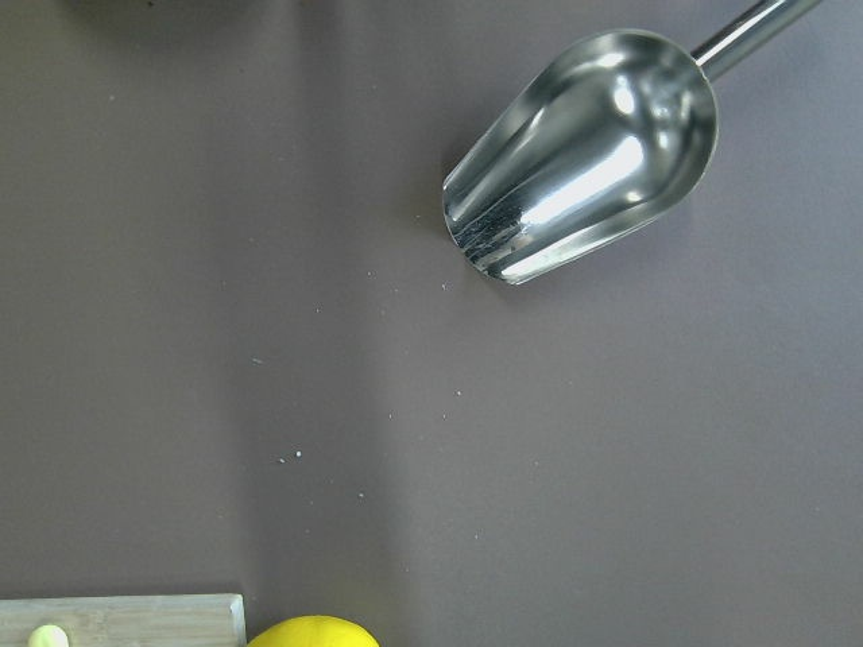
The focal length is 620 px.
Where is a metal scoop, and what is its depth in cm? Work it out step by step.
Position in the image: (587, 155)
Edge pixels: (565, 53), (696, 183)
Span in pixels = sqrt((696 - 565)**2 + (183 - 53)**2) = 185 px
Real span ~ 9.8 cm
Depth = focal length * real span / span in pixels = 620 * 9.8 / 185 = 32.8 cm
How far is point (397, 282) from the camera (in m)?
0.366
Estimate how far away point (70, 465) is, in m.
0.380
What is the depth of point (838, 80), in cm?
34.9
